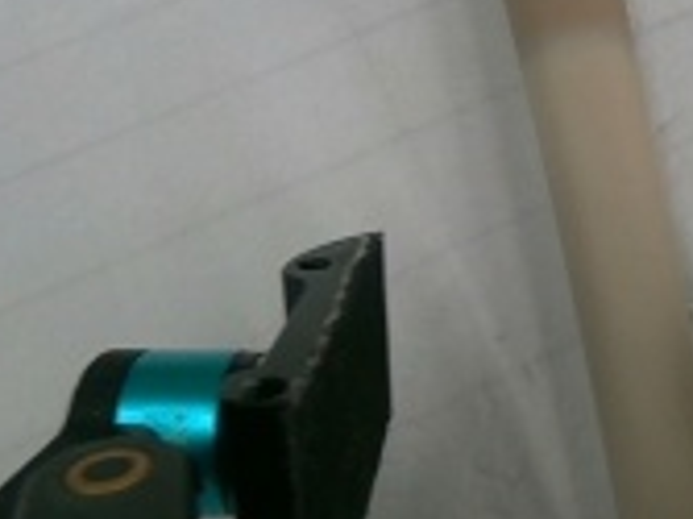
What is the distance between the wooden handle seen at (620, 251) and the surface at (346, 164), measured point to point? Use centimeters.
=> 4 centimeters
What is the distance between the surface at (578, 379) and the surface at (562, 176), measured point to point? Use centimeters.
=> 3 centimeters
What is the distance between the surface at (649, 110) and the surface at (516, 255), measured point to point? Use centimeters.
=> 3 centimeters
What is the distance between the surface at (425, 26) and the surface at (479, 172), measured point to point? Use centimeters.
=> 3 centimeters
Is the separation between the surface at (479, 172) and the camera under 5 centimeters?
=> no
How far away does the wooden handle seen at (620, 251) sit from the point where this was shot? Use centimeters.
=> 12 centimeters
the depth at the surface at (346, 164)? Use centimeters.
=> 14 centimeters
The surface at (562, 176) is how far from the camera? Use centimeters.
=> 13 centimeters
